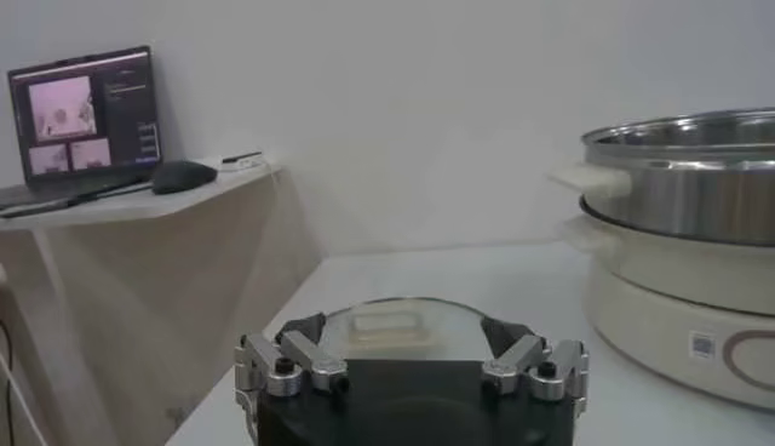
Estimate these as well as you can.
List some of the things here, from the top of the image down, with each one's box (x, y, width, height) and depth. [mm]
black laptop: [0, 47, 162, 161]; 838 mm
stainless steel steamer pot: [553, 108, 222, 138]; 292 mm
white electric cooker: [552, 109, 223, 301]; 316 mm
black computer mouse: [151, 160, 67, 35]; 569 mm
white wall shelf: [0, 166, 277, 65]; 503 mm

